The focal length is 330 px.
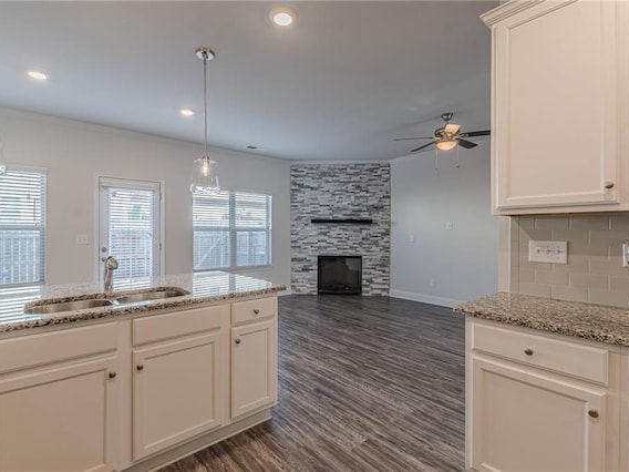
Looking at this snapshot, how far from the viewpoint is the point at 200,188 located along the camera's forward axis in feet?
9.03

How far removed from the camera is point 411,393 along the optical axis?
2697 millimetres

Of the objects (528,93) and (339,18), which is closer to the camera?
(528,93)

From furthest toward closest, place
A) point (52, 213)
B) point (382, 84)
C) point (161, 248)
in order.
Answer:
point (161, 248), point (52, 213), point (382, 84)

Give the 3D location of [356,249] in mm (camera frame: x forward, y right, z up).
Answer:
(6684, 813, -275)

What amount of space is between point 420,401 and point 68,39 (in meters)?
3.75

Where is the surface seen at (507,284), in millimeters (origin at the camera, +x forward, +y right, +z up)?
(2041, 1145, -286)

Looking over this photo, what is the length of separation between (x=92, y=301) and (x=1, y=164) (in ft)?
2.91

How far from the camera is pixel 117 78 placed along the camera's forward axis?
9.71 feet

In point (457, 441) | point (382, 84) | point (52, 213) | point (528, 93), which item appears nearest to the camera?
point (528, 93)

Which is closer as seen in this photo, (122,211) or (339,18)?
(339,18)

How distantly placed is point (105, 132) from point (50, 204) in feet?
3.89

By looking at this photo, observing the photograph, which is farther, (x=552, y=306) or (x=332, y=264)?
(x=332, y=264)

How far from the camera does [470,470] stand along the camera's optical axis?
66.7 inches

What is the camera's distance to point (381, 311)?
5390 millimetres

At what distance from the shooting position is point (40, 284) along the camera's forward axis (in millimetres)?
3928

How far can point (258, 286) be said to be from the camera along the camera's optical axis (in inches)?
89.0

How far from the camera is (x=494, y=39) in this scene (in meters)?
1.84

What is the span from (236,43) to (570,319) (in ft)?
8.66

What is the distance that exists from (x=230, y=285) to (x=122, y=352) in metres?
0.81

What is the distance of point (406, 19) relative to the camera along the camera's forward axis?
2217 millimetres

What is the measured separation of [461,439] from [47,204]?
4.90 meters

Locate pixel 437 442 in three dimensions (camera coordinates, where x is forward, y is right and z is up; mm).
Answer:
(2086, 753, -1268)
